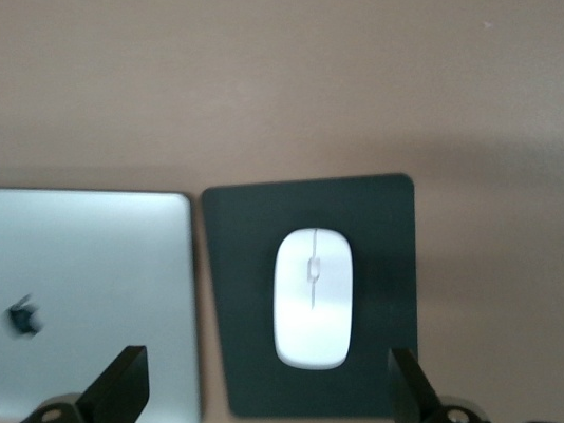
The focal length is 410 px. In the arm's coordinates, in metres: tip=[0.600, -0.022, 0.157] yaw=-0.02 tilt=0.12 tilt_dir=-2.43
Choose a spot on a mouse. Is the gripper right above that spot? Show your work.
Mouse: at (312, 296)
Going straight down, the gripper lands at: (297, 263)
Offset right in the picture: about 0.010 m
Offset up in the picture: about -0.026 m
Picture right, in the arm's axes = (cos(yaw), sin(yaw)) = (cos(-0.02), sin(-0.02)) = (1.000, -0.020)
Picture up, in the arm's axes = (-sin(yaw), cos(yaw)) = (0.020, 1.000)
Move = offset right * picture right + offset up * picture up = 0.010 * (1.000, -0.020) + (-0.026) * (0.020, 1.000) = (0.009, -0.026) m
Goal = tip + move = (0.600, -0.022) + (0.009, -0.026) = (0.609, -0.048) m
Distance to move = sqrt(0.009^2 + (-0.026)^2) = 0.028 m
Lined up (within 0.02 m)? 0.028 >= 0.02, so no
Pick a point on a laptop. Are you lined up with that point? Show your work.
Laptop: at (70, 294)
Going straight down, the gripper lands at: (297, 263)
Offset right in the picture: about -0.190 m
Offset up in the picture: about -0.030 m
Picture right, in the arm's axes = (cos(yaw), sin(yaw)) = (cos(-0.02), sin(-0.02)) = (1.000, -0.020)
Picture up, in the arm's axes = (-sin(yaw), cos(yaw)) = (0.020, 1.000)
Move = offset right * picture right + offset up * picture up = -0.190 * (1.000, -0.020) + (-0.030) * (0.020, 1.000) = (-0.191, -0.026) m
Goal = tip + move = (0.600, -0.022) + (-0.191, -0.026) = (0.409, -0.048) m
Distance to move = sqrt((-0.191)^2 + (-0.026)^2) = 0.193 m
Lined up (within 0.02 m)? 0.193 >= 0.02, so no
